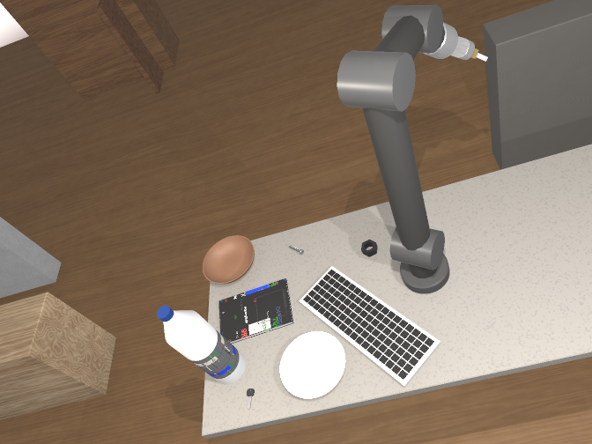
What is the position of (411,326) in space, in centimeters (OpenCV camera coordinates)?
(27.0, 24.3, 115.3)

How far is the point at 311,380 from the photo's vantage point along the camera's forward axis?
1.177 meters

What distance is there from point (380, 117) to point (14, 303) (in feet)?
6.553

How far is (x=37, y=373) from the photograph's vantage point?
2131 millimetres

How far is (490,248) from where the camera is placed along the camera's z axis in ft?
3.994

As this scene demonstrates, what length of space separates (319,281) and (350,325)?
16.2cm

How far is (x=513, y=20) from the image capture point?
5.987 ft

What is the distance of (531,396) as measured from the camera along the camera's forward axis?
1.707 metres

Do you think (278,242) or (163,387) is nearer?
(278,242)

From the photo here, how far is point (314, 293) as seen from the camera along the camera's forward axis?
1.303 metres

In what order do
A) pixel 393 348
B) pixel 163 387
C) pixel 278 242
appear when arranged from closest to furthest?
pixel 393 348 → pixel 278 242 → pixel 163 387

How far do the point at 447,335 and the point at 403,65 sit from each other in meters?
0.641

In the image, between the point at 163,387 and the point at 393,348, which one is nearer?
the point at 393,348

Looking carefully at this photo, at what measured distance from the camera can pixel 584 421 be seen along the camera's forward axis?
5.268ft

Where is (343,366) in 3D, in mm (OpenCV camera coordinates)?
(109, 332, 1150)

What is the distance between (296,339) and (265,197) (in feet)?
5.252

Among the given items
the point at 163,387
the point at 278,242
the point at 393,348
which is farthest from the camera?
the point at 163,387

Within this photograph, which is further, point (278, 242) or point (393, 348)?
point (278, 242)

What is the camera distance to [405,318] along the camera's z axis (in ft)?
3.850

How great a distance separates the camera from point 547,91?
6.385 ft

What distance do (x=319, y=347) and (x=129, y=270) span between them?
1.847 metres

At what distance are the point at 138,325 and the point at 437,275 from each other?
5.894 feet

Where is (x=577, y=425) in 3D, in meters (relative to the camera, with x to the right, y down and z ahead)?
(0.932, 0.676, 1.606)
